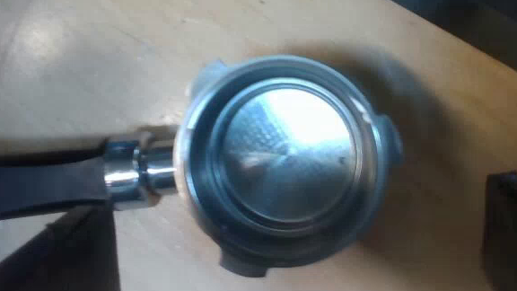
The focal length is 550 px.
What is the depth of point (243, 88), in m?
0.16
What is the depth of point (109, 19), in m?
0.20
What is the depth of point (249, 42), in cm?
19.2
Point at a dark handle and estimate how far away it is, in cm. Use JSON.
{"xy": [42, 183], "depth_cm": 18.1}
